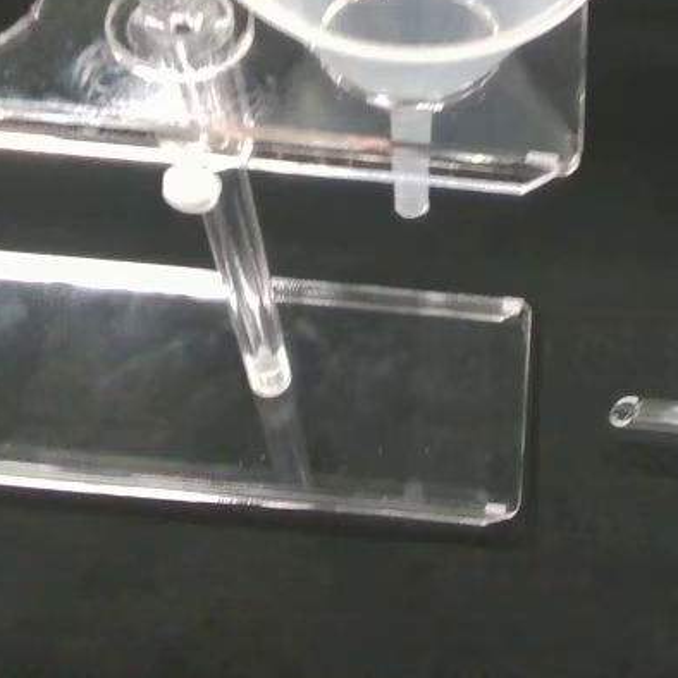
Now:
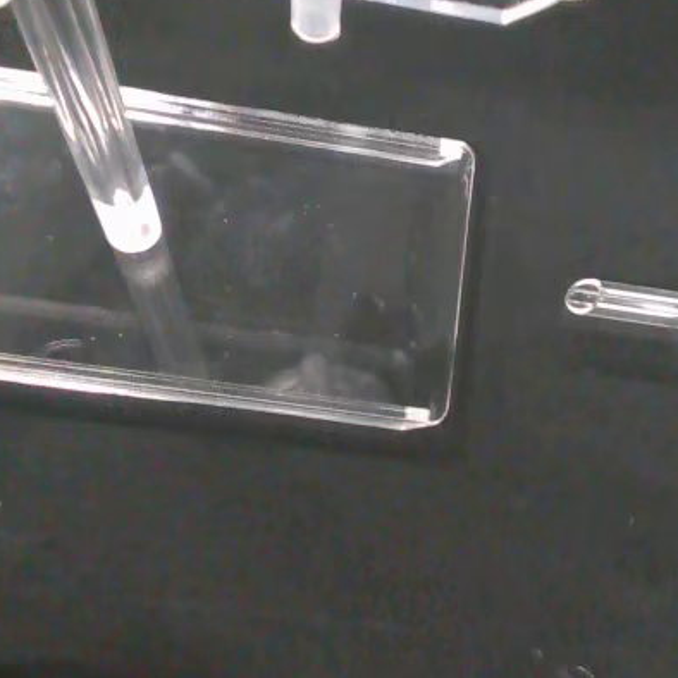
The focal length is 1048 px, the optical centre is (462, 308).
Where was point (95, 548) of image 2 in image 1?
[246, 623]
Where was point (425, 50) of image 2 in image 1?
[487, 233]
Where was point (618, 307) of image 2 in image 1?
[652, 419]
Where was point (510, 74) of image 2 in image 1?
[554, 246]
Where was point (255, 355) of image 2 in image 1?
[364, 470]
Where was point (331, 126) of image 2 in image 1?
[417, 295]
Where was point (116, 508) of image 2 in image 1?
[261, 592]
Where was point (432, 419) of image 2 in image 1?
[507, 513]
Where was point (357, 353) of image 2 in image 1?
[444, 465]
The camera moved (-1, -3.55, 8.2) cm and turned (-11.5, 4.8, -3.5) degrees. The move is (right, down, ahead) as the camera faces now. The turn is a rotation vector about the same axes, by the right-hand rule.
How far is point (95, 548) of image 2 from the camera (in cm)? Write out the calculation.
Match in image 1: (246, 623)
Lens distortion: small
Corrected for the turn = (246, 623) rotated by (11.5, -4.8, 3.5) degrees = (150, 392)
Shift in y = 392 - 548 = -156 px
Pixels from centre = 392 - 308 = 84 px
Depth = (focal length * move down - pixels from centre * move ahead) / shift = (1048 * (-3.55) - 84 * 8.2) / (-156) = (-3720.4 - 688.8) / (-156) = -4409.2 / (-156) = 28.3 cm
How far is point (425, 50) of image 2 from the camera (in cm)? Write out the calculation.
Match in image 1: (487, 233)
Lens distortion: small
Corrected for the turn = (487, 233) rotated by (11.5, -4.8, 3.5) degrees = (410, 14)
Shift in y = 14 - 50 = -36 px
Pixels from centre = 14 - 308 = -294 px
Depth = (focal length * move down - pixels from centre * move ahead) / shift = (1048 * (-3.55) - (-294) * 8.2) / (-36) = (-3720.4 - (-2410.8)) / (-36) = -1309.6 / (-36) = 36.4 cm
